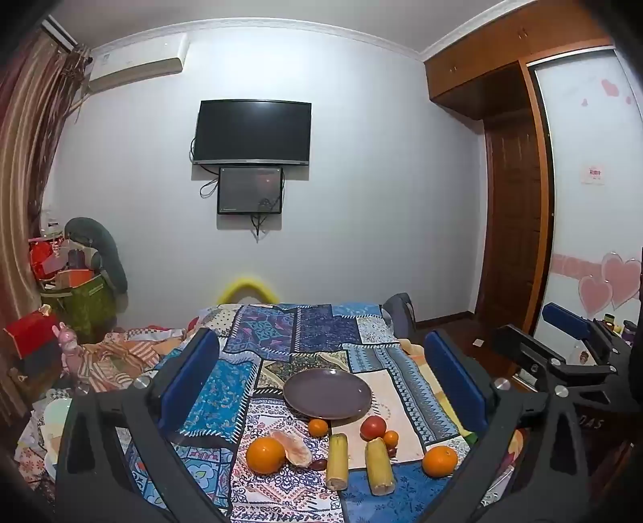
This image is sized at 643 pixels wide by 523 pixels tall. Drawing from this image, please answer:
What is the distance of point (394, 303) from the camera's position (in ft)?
5.551

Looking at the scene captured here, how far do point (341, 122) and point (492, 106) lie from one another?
138.2cm

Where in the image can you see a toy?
(72, 354)

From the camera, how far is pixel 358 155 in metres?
1.600

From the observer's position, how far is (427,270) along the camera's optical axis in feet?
6.333

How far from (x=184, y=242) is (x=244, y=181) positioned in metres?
0.544

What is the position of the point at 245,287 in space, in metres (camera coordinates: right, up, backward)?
(-0.488, -0.180, -1.521)

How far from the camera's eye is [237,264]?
1513mm

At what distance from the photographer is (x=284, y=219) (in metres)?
1.547

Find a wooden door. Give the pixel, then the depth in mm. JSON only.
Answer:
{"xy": [515, 225], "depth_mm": 1631}

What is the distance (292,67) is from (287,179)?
859 mm

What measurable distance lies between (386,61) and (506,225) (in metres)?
1.735

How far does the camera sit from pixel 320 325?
81.4cm

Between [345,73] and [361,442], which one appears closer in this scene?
[361,442]

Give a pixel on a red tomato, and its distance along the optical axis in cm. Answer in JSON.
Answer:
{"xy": [373, 427], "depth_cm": 36.0}

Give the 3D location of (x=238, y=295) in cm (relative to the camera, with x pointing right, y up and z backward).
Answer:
(-53.9, -23.6, -151.7)

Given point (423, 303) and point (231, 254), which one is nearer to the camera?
point (231, 254)

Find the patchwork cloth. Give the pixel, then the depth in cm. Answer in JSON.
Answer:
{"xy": [306, 334], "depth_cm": 77.5}

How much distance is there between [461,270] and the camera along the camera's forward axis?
2058 millimetres

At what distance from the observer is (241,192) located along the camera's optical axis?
4.498 feet

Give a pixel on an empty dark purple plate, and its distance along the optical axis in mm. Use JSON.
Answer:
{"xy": [328, 394], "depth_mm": 502}

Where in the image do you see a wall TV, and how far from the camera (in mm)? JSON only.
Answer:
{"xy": [252, 132], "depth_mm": 1324}

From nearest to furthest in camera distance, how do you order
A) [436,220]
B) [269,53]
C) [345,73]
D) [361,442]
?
1. [361,442]
2. [269,53]
3. [345,73]
4. [436,220]
